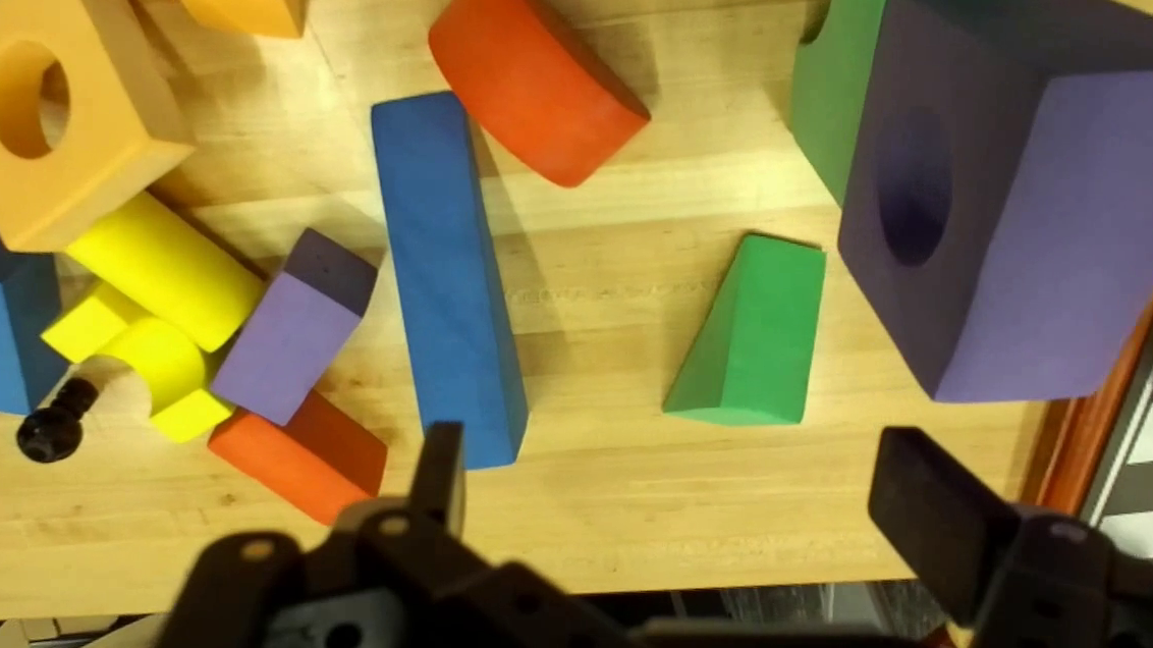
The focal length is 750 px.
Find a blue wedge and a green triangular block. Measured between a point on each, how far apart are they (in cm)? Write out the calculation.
Blue wedge: pixel (447, 274), depth ≈ 29.1 cm
Green triangular block: pixel (772, 332), depth ≈ 30.6 cm
Difference in the image plane ≈ 13.3 cm
Depth difference = 30.6 - 29.1 = 1.5 cm
Total distance = sqrt(difference in the image plane^2 + depth difference^2) = sqrt(13.3^2 + 1.5^2) = 13.4 cm
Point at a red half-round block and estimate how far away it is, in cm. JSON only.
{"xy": [534, 88], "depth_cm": 24.0}
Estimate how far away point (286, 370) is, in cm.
31.8
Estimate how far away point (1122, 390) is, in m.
0.34
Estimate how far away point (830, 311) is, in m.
0.34
